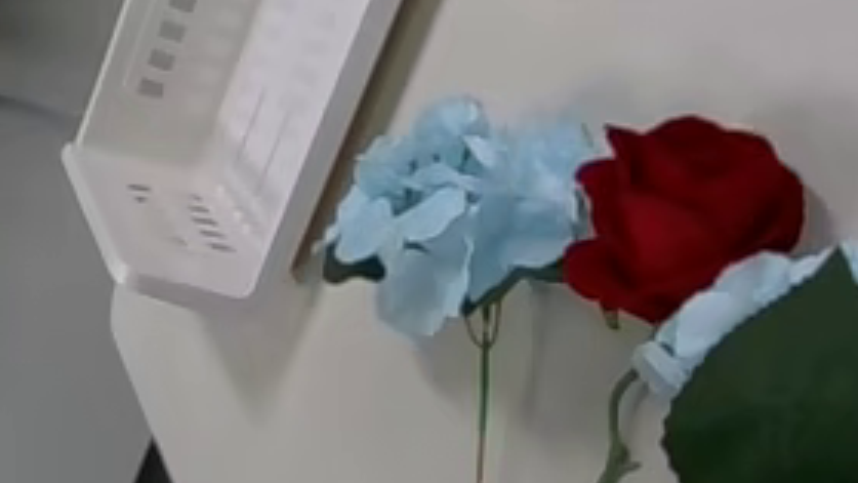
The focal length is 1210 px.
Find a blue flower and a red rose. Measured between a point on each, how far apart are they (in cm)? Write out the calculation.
Blue flower: pixel (456, 210), depth ≈ 51.3 cm
Red rose: pixel (665, 216), depth ≈ 44.0 cm
Gap in the image plane ≈ 6.7 cm
Depth gap = 51.3 − 44.0 = 7.3 cm
Distance = √(gap in the image plane² + depth gap²) = √(6.7² + 7.3²) = 9.9 cm
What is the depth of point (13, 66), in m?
2.50
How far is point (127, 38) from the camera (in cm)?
97.1
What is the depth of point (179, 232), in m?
0.88
